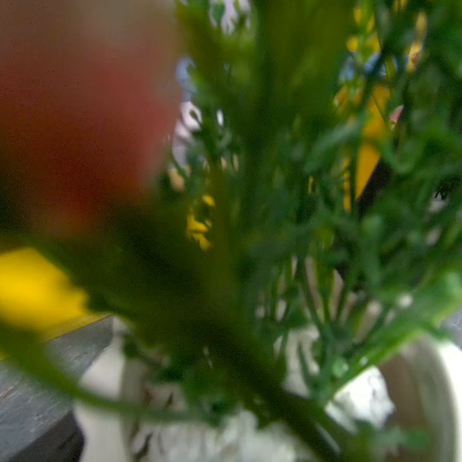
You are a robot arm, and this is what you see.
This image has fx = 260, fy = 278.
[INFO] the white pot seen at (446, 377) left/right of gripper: Right.
